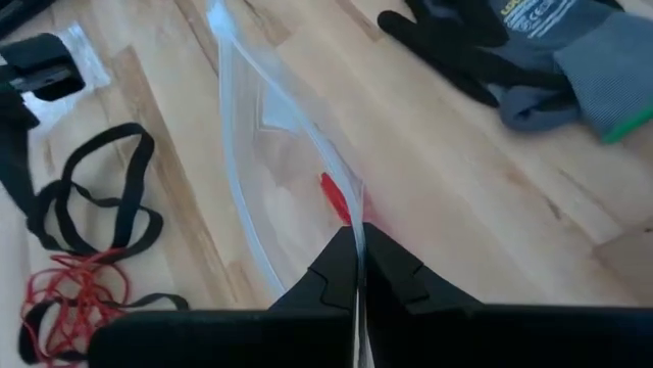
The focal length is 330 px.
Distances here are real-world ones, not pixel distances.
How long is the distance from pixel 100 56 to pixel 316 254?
1.227ft

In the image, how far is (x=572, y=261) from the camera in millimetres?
198

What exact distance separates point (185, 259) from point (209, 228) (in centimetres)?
3.1

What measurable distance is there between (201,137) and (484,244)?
0.255 metres

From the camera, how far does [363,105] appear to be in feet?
0.906

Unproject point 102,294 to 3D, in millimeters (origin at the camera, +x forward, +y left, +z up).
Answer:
(281, 189, -95)

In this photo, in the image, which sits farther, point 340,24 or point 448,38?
point 340,24

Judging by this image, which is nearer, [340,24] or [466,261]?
[466,261]

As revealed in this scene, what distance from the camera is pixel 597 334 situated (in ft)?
0.112

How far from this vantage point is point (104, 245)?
30.0cm

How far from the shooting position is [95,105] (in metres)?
0.373

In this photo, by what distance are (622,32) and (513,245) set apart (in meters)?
0.157

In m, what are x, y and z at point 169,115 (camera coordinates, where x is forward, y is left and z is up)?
(0.336, 0.157, 0.070)

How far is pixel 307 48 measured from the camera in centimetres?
31.5

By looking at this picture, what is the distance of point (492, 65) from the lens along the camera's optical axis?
0.242 m

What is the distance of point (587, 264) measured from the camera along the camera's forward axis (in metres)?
0.196

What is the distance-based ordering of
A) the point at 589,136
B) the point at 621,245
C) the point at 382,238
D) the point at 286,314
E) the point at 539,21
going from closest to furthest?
the point at 286,314 < the point at 382,238 < the point at 621,245 < the point at 589,136 < the point at 539,21
